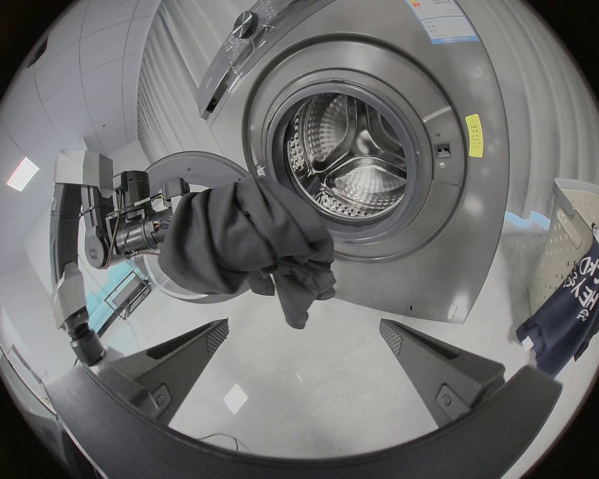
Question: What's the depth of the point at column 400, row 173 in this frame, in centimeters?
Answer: 44.7 cm.

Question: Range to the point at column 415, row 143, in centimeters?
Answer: 17.1 cm.

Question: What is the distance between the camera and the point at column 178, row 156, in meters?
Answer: 0.307 m.

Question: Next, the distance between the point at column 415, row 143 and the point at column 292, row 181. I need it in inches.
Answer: 12.2 in.

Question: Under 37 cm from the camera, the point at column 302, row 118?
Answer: No.

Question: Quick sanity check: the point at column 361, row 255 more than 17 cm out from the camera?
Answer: Yes.

